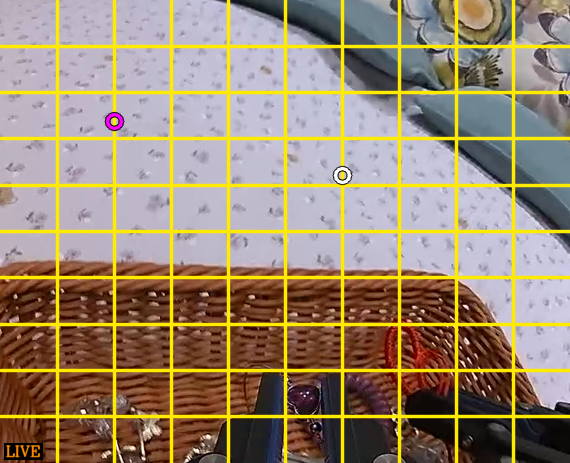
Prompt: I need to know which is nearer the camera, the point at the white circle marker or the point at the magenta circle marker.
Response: The point at the magenta circle marker

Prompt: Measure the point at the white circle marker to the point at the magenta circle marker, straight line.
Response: 252 millimeters

